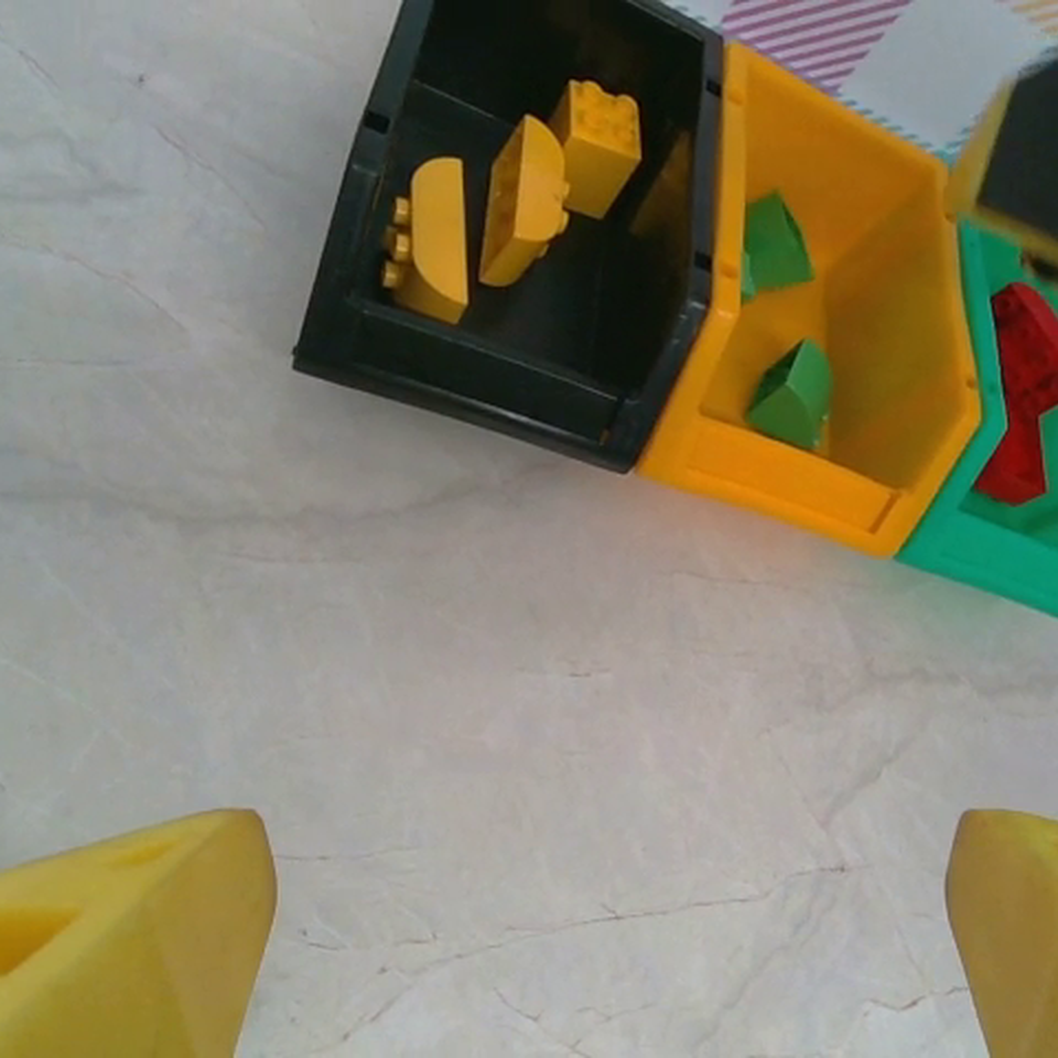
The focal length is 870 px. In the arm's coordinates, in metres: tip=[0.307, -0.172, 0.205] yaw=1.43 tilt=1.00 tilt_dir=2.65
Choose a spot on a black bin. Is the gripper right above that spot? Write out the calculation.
Black bin: pixel (589, 320)
Going straight down, the gripper lands at: (294, 915)
Error right in the image ~ 0.082 m
Error up in the image ~ 0.228 m
Image right, in the arm's axes = (cos(yaw), sin(yaw)) = (cos(1.43), sin(1.43)) = (0.140, 0.990)
Image up, in the arm's axes = (-sin(yaw), cos(yaw)) = (-0.990, 0.140)
Move = error right * image right + error up * image up = 0.082 * (0.140, 0.990) + 0.228 * (-0.990, 0.140) = (-0.214, 0.113) m
New position = tip + move = (0.307, -0.172) + (-0.214, 0.113) = (0.093, -0.059) m
Length of the move = sqrt((-0.214)**2 + 0.113**2) = 0.242 m
Lined up (within 0.02 m)? 0.242 >= 0.02, so no
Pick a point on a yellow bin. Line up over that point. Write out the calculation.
Yellow bin: pixel (884, 309)
Going straight down, the gripper lands at: (294, 915)
Error right in the image ~ 0.210 m
Error up in the image ~ 0.252 m
Image right, in the arm's axes = (cos(yaw), sin(yaw)) = (cos(1.43), sin(1.43)) = (0.140, 0.990)
Image up, in the arm's axes = (-sin(yaw), cos(yaw)) = (-0.990, 0.140)
Move = error right * image right + error up * image up = 0.210 * (0.140, 0.990) + 0.252 * (-0.990, 0.140) = (-0.220, 0.243) m
New position = tip + move = (0.307, -0.172) + (-0.220, 0.243) = (0.087, 0.071) m
Length of the move = sqrt((-0.220)**2 + 0.243**2) = 0.328 m
Lined up already (within 0.02 m)? 0.328 >= 0.02, so no
